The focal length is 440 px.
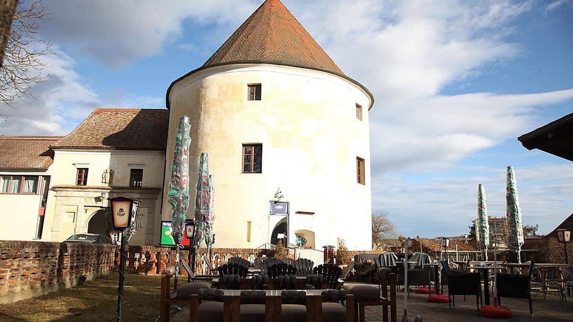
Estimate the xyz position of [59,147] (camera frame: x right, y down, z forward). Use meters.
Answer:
(-14.53, -0.86, 27.88)

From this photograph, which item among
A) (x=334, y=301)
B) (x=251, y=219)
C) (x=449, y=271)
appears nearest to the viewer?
(x=334, y=301)

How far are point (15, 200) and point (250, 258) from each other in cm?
1913

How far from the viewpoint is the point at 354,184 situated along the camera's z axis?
76.2 ft

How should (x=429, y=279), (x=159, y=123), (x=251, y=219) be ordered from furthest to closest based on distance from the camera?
(x=159, y=123) > (x=251, y=219) > (x=429, y=279)

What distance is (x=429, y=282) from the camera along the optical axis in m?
10.4

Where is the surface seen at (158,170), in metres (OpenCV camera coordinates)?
(-7.97, 0.57, 27.19)

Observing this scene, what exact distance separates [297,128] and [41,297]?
15265 mm

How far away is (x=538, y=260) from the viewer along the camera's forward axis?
763 inches

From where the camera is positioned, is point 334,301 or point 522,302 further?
point 522,302

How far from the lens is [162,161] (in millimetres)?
27375

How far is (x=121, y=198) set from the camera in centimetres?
682

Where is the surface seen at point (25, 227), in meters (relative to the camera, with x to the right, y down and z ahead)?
(-16.42, 4.17, 27.34)

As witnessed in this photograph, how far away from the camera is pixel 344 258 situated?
1745 centimetres

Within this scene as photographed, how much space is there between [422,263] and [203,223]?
651 cm

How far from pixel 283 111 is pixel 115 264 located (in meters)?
11.0

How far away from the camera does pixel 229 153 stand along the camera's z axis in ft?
71.4

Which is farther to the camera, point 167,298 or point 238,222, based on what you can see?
point 238,222

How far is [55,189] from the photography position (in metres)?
27.1

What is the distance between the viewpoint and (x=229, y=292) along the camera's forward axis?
17.5ft

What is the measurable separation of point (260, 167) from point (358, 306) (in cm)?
1547

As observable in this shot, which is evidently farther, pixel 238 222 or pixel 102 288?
pixel 238 222

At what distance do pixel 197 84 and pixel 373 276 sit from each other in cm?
1405
